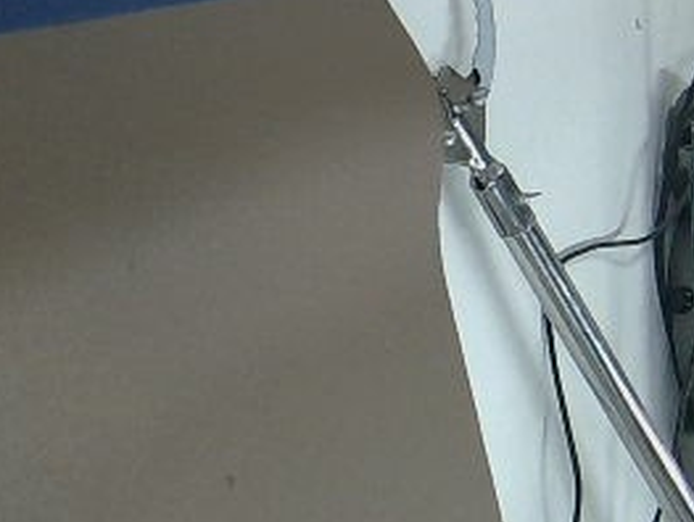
Operator: Can you see whether the spot at pixel [634, 483] or the spot at pixel [164, 494] is farther from the camera? Answer in JSON.
Robot: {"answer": "spot at pixel [634, 483]"}
Operator: Is the distance from the camera to the spot at pixel [77, 394] greater than the distance to the spot at pixel [526, 359]? Answer in JSON.
Robot: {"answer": false}
Operator: How much further from the lens than the spot at pixel [85, 375] is the spot at pixel [584, 199] (millimeters)? Answer in JSON.
Robot: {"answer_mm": 455}
